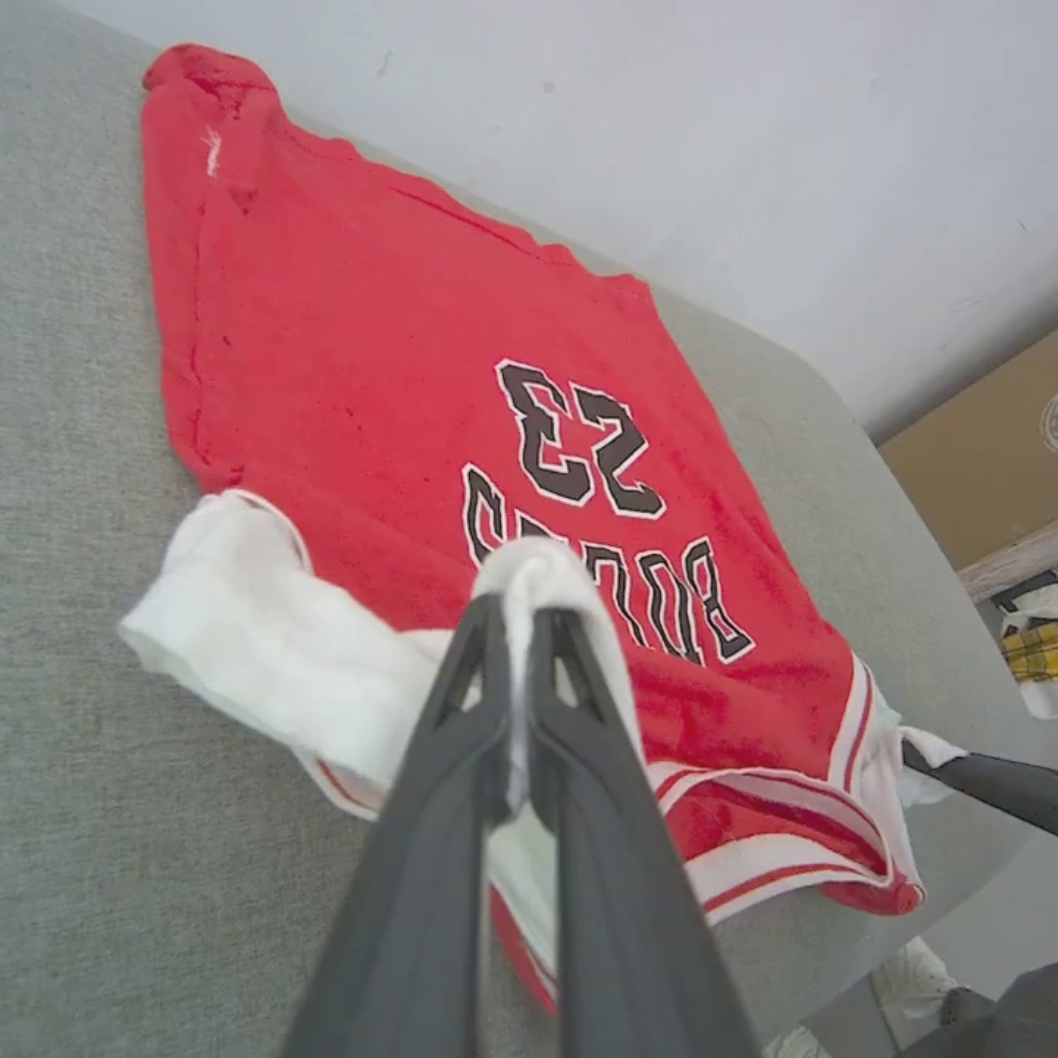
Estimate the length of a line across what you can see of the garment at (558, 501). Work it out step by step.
Real span ~ 43.8 cm
Endpoints: (144, 151), (896, 786)
Apparent span = sqrt((896 - 144)**2 + (786 - 151)**2) = 984 px
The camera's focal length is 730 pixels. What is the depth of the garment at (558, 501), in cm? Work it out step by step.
Depth = focal length * real span / apparent span = 730 * 43.8 / 984 = 32.5 cm
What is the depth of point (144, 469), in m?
0.21
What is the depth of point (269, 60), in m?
0.51
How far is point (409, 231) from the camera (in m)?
0.36
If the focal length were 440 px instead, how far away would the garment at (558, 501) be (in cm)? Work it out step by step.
Depth = focal length * real span / apparent span = 440 * 43.8 / 984 = 19.6 cm
